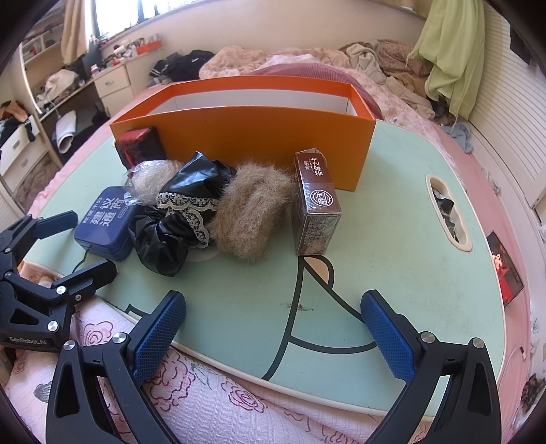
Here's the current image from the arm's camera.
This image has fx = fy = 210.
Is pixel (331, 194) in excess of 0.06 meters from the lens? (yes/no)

yes

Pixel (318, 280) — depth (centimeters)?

Pixel (318, 280) sits 12.5 centimeters from the camera.

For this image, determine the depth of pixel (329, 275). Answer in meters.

The distance between the lens and pixel (329, 275) is 0.127 meters.

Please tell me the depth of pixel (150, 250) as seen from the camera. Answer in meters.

The z-distance from the camera to pixel (150, 250) is 0.100 meters.

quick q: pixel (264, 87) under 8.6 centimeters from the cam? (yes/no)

no

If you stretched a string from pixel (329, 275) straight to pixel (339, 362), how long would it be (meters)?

From pixel (329, 275) to pixel (339, 362) it is 0.054 meters.

